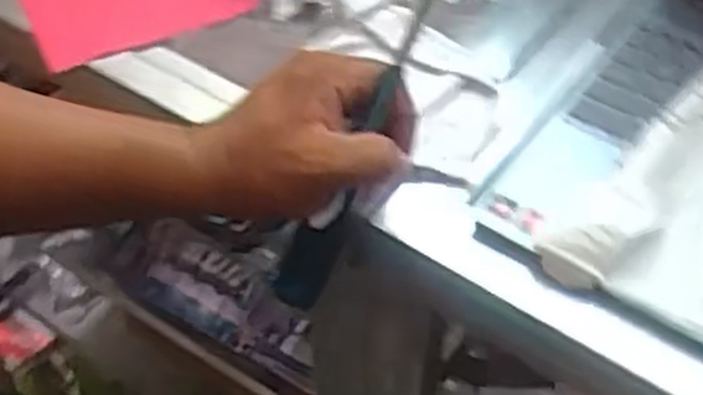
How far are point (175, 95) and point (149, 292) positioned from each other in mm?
483

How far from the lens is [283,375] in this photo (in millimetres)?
1018

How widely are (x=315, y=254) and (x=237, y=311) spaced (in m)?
0.550

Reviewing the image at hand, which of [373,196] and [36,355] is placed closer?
[373,196]

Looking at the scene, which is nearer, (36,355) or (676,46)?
(676,46)

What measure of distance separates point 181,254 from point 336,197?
60.2cm

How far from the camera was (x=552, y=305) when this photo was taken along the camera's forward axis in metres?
0.515

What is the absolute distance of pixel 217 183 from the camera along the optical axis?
50.0 cm

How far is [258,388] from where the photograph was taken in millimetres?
999

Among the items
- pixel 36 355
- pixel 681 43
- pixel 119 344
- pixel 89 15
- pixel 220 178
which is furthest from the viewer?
pixel 36 355

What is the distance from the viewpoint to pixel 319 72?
50.4 cm

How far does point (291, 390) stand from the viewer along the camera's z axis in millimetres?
1012

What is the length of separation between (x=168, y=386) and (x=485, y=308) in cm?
97.4

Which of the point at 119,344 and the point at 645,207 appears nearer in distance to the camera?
the point at 645,207

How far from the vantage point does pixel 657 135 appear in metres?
0.543

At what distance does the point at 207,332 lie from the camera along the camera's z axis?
1050 millimetres

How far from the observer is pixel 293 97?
19.84 inches

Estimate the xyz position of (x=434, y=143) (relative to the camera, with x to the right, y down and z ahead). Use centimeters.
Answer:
(4.9, -3.2, 57.7)

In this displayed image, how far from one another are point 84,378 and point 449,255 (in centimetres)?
110.4

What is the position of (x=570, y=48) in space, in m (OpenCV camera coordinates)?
(0.145, -0.098, 0.643)

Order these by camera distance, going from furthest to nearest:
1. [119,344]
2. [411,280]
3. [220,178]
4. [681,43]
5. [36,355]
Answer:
[36,355] > [119,344] > [681,43] > [411,280] > [220,178]

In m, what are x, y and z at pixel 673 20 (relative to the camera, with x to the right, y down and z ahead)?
(0.208, -0.114, 0.625)

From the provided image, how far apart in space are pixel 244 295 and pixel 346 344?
1.274ft
